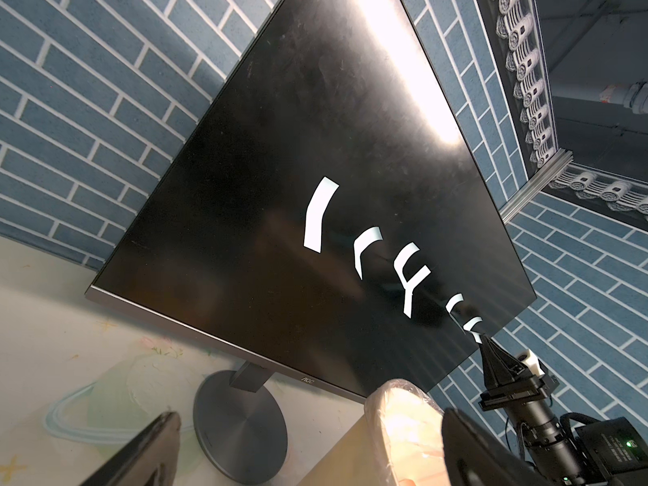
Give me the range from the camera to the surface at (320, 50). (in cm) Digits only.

22.4

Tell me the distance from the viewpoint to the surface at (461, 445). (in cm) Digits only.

7.5

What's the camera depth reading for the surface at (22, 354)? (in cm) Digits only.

32.6

